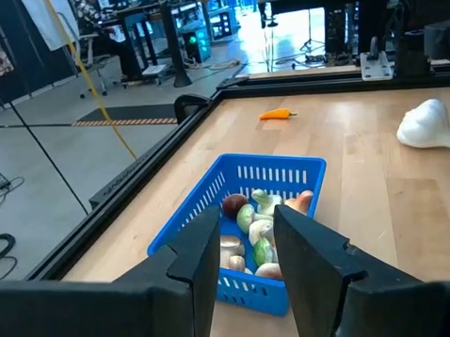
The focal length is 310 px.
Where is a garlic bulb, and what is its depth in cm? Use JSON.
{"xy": [424, 131], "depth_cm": 36.1}
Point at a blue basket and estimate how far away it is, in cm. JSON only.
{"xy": [240, 173], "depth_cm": 33.6}
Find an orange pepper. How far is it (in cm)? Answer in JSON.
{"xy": [280, 114], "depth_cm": 52.6}
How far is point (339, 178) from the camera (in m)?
0.36
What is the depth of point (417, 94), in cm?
51.2
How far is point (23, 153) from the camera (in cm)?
294.1
